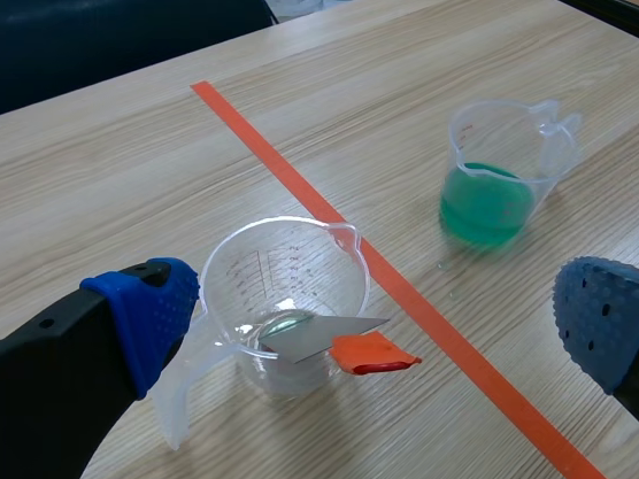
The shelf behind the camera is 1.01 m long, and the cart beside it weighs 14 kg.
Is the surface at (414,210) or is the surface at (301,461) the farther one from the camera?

surface at (414,210)

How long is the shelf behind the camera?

The shelf is 1.01 m long.

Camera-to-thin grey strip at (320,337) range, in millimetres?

230

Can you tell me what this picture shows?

Two clear plastic measuring cups stand on a wood-grain table on either side of an orange tape line, one holding green liquid and the other with a grey and orange object resting at its rim, with gripper fingers at the edges.

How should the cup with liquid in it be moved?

Keep it upright and move slowly.

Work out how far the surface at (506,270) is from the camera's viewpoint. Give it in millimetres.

356

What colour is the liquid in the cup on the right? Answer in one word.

Green

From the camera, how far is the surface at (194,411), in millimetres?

287

